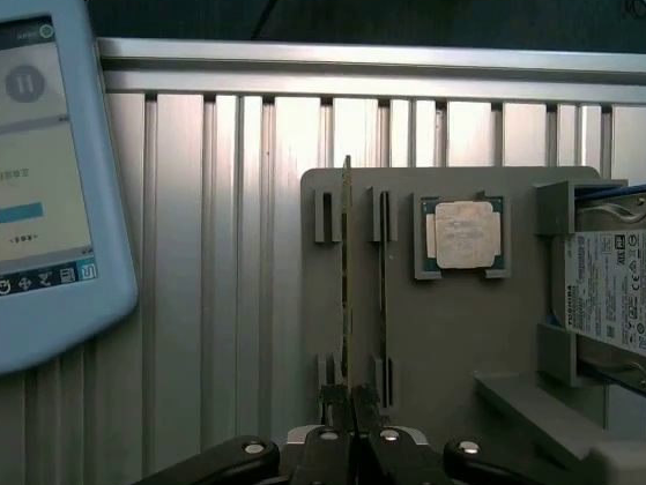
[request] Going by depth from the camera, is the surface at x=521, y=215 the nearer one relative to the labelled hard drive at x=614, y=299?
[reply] No.
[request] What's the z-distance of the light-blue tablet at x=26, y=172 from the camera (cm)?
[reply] Looks like 27.5 cm.
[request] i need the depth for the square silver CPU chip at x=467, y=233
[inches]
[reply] Close to 11.6 in.
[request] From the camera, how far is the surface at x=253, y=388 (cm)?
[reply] About 30.9 cm.
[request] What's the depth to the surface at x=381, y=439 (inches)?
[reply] Roughly 4.1 in.
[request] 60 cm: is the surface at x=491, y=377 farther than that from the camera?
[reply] No.
